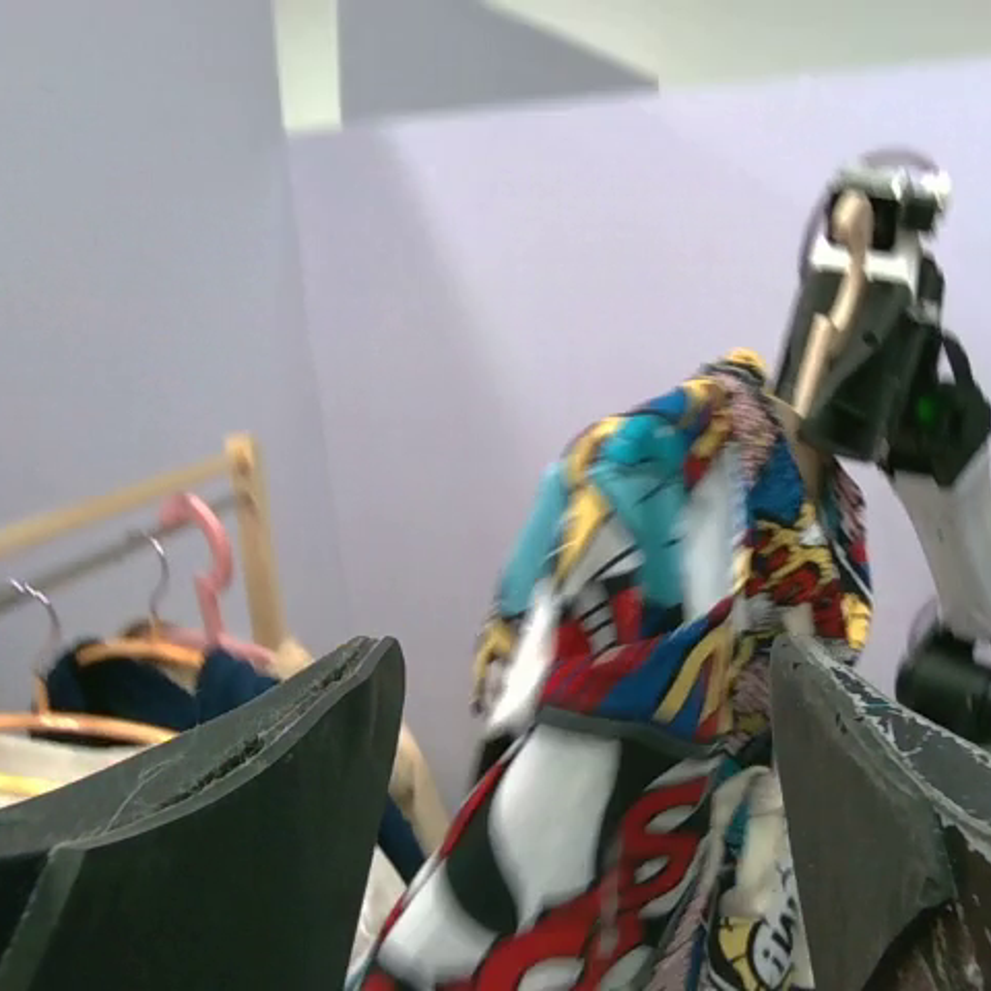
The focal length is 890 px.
How much more forward travel do the fingers need to be level with the shorts located at (672, 601)? The shorts located at (672, 601): 2.6 inches.
Do we move right or left to line up with the shorts located at (672, 601)? Going by the photo, right.
